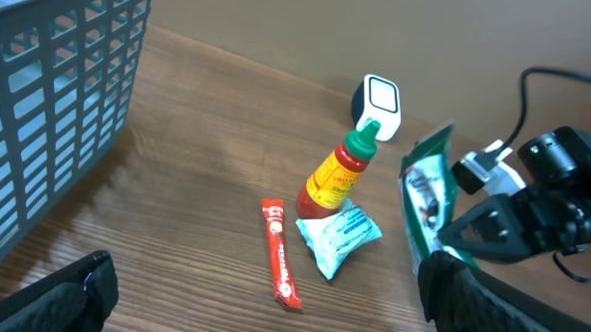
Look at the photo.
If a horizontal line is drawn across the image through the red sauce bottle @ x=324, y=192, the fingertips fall below it.
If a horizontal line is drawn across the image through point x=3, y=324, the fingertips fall above it.
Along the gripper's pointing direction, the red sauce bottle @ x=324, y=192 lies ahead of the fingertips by 30.1 cm.
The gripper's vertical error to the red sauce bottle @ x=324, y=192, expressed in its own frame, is 17.0 cm down.
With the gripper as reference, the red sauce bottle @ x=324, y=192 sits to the right.
